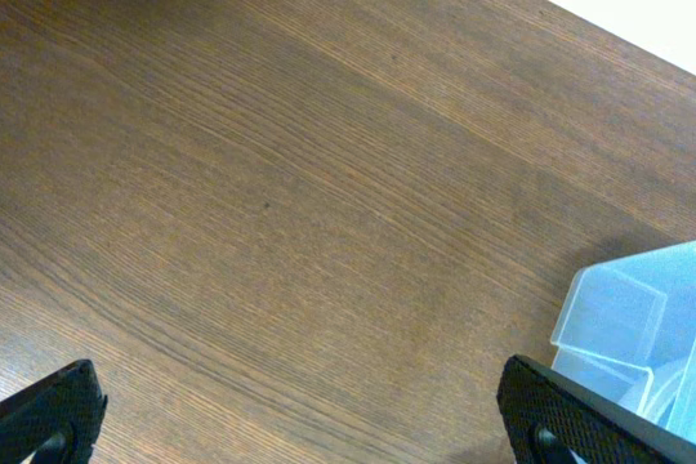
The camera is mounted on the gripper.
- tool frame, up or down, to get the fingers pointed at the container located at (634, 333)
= Down.
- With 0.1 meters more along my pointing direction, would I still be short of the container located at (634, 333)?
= Yes.
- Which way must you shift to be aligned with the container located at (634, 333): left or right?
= right
